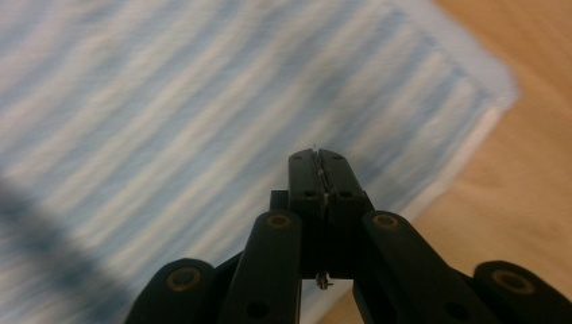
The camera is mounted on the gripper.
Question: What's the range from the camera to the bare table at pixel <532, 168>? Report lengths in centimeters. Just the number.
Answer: 13.1

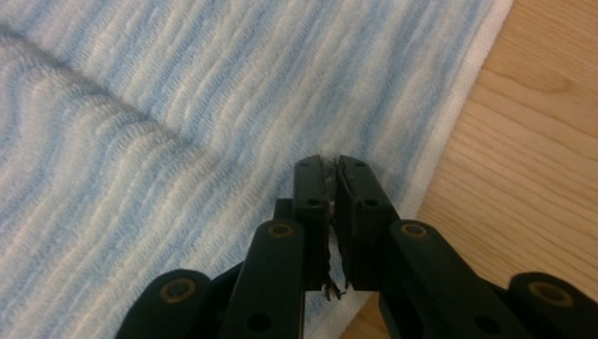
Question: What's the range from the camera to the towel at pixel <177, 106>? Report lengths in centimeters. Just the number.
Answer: 11.5

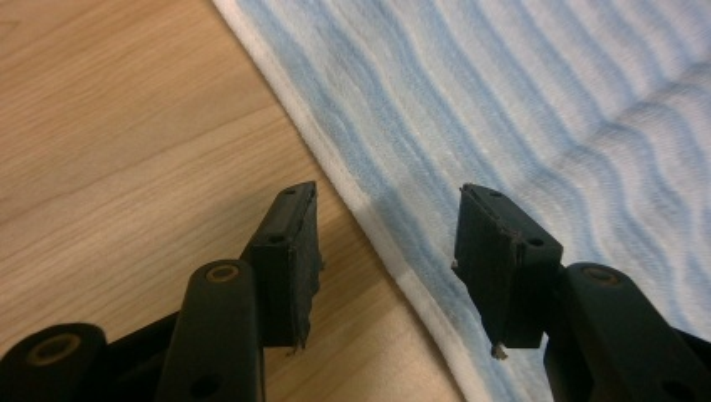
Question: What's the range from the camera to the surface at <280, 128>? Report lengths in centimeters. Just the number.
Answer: 13.1

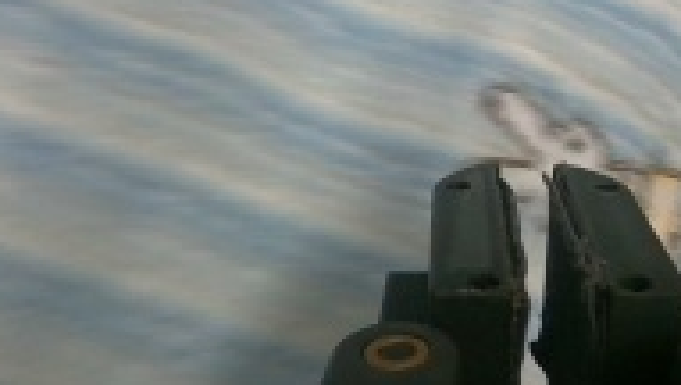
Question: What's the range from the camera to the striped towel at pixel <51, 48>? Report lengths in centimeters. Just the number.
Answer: 13.1

